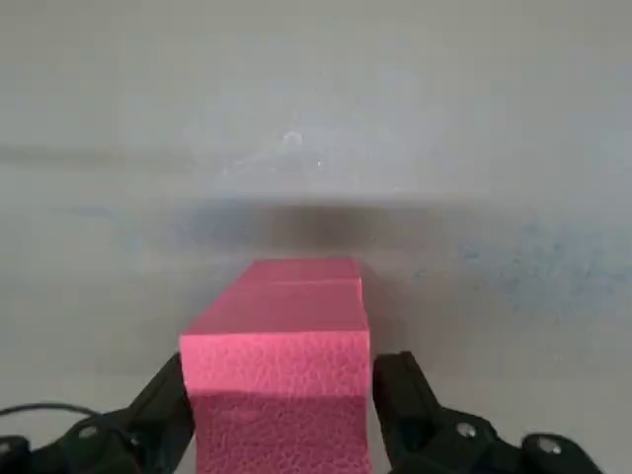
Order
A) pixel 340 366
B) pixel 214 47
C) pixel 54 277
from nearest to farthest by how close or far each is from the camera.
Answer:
pixel 340 366
pixel 214 47
pixel 54 277

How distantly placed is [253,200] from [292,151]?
3.8 centimetres

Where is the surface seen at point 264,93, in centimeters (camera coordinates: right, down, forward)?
(-3.2, -8.7, 22.3)

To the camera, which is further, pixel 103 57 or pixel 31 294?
pixel 31 294

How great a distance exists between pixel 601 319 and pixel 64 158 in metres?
0.349

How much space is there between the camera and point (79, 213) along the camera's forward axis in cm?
23.6

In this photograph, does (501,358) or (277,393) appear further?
(501,358)

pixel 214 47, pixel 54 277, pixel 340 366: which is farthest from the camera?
pixel 54 277

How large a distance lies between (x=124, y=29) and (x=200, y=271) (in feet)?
0.487

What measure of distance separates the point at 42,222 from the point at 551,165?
12.36 inches

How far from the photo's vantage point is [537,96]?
0.221 m

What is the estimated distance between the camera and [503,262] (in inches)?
9.27

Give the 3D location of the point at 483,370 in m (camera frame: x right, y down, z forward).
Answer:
(0.107, 0.084, 0.246)

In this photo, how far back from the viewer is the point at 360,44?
218 millimetres

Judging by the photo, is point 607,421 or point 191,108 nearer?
point 191,108

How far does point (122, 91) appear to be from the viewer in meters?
0.225

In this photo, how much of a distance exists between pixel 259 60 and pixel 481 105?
0.433 ft

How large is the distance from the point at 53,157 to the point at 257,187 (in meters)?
0.126

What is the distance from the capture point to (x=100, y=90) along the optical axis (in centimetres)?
22.5

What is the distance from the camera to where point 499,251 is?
235 mm

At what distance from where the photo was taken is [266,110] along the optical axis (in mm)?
225

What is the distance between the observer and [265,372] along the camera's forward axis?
0.369ft

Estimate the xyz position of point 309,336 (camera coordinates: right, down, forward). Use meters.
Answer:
(-0.003, 0.028, 0.111)
